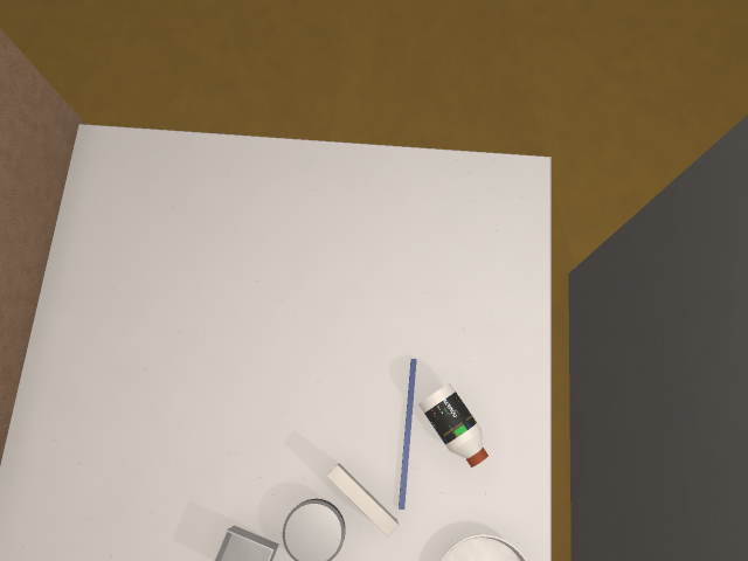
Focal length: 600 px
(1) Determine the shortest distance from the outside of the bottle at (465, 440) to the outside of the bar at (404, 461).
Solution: 0.011 m
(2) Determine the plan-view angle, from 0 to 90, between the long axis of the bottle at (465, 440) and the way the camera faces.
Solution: 34°
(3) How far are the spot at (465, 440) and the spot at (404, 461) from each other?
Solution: 0.099 m
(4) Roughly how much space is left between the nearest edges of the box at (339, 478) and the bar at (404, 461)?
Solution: 0.012 m
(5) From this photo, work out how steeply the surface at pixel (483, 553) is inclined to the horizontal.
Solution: 0°
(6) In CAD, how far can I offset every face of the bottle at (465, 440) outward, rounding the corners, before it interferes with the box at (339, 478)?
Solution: 0.119 m
